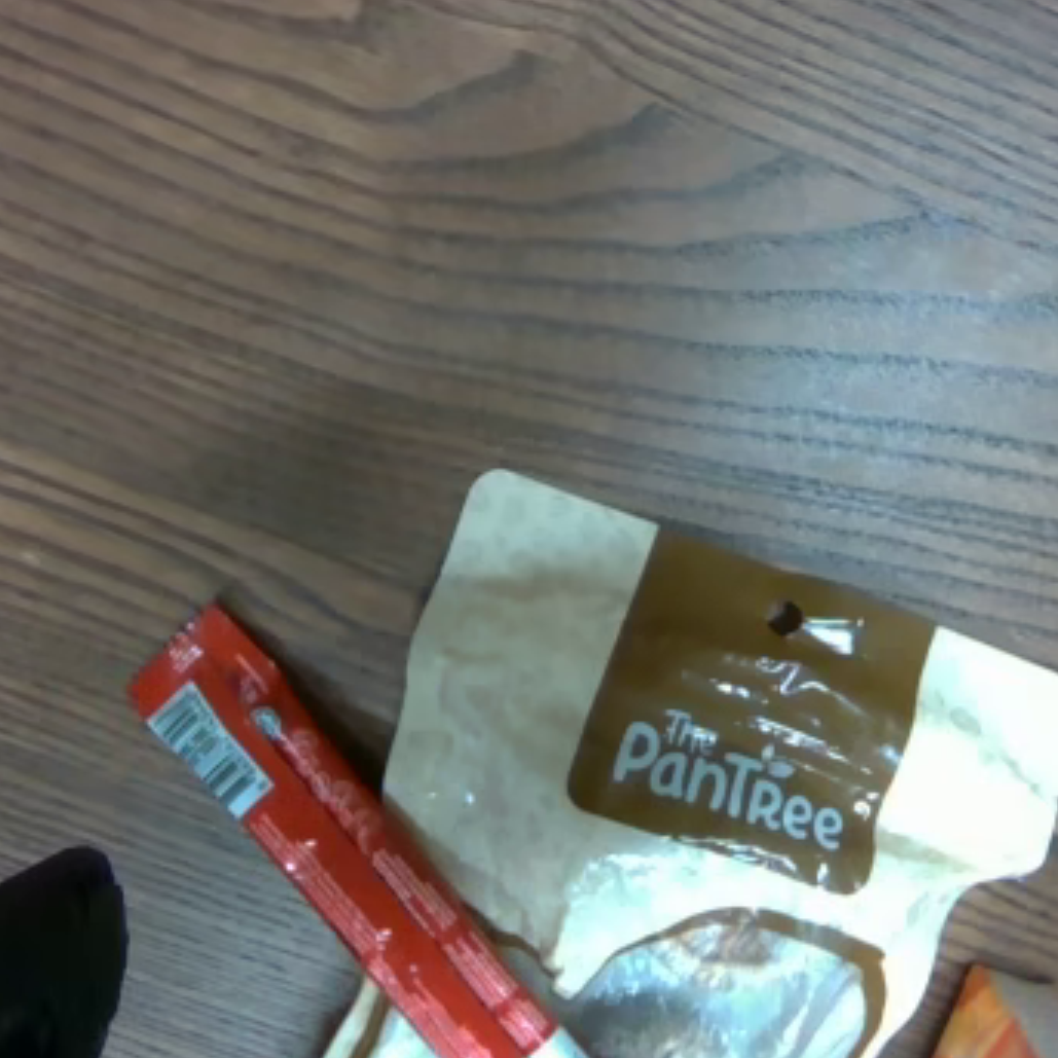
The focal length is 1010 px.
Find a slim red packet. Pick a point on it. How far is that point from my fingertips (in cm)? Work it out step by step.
Where the fingertips would meet: pixel (625, 906), depth ≈ 9.5 cm
Slim red packet: pixel (217, 704), depth ≈ 23.2 cm
Ahead = object depth - fingertip depth = 23.2 - 9.5 = 13.7 cm
Right of the fingertips ≈ -9.6 cm
Down from the fingertips ≈ 0.2 cm
Distance = sqrt(ahead^2 + right^2 + down^2) = sqrt(13.7^2 + (-9.6)^2 + 0.2^2) = 16.7 cm
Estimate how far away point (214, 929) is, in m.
0.251
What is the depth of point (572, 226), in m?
0.223
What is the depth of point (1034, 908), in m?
0.252
